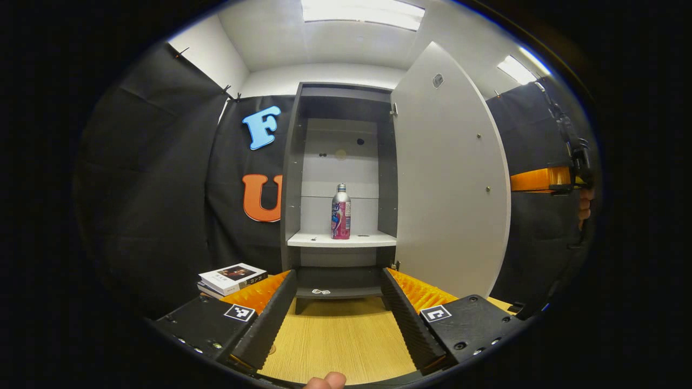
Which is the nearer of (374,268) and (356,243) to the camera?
(356,243)

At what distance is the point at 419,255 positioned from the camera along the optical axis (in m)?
0.382

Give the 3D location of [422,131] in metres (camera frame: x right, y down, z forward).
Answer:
(0.200, -0.187, 0.381)

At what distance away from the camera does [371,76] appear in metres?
1.431

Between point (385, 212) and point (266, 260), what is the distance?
730mm

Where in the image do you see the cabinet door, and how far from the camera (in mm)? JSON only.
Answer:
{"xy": [448, 178], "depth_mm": 296}

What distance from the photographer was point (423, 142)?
38.5 centimetres

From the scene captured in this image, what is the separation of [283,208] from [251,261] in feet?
2.189

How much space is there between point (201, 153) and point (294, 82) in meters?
1.210

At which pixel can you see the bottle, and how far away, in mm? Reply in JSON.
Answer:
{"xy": [340, 212], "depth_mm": 558}

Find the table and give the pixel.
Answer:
(335, 340)

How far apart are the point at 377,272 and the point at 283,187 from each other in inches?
21.56

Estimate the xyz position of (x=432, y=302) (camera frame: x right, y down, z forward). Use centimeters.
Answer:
(5.7, 7.8, 8.1)

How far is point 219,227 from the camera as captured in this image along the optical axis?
33.10 inches

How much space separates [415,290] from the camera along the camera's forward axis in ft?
0.335

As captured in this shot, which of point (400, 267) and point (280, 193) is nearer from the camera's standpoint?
point (400, 267)

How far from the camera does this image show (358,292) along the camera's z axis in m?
0.500

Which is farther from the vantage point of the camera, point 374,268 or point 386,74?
point 386,74

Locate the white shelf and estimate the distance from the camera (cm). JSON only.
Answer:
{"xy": [368, 240], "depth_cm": 53.9}

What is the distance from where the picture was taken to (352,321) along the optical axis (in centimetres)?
47.0

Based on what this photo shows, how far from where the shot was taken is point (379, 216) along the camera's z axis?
756 mm
